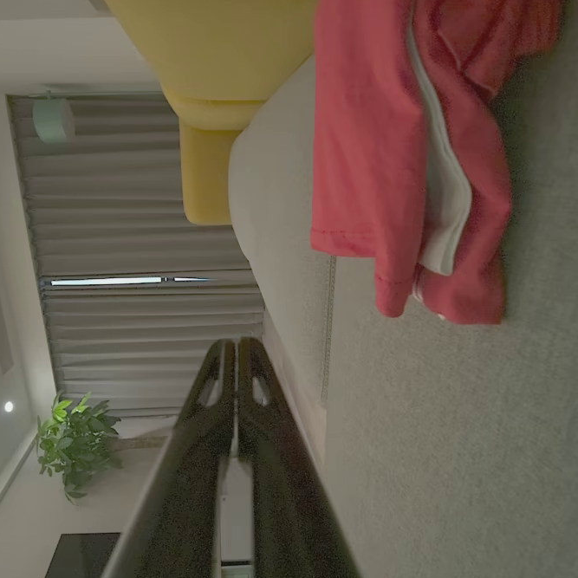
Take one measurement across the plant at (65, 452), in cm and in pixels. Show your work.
Actual size ≈ 74.1 cm
Edges: (40, 472), (112, 416)
Size in the image = √((112 − 40)² + (472 − 416)²) = 91 px
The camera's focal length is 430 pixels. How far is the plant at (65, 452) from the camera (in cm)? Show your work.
Depth = focal length × actual size ÷ size in the image = 430 × 74.1 ÷ 91 = 350.1 cm
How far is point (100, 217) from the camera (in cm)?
365.2
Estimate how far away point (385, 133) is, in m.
0.164
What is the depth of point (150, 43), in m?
0.760
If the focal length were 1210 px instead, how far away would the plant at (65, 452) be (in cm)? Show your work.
Depth = focal length × actual size ÷ size in the image = 1210 × 74.1 ÷ 91 = 985.3 cm
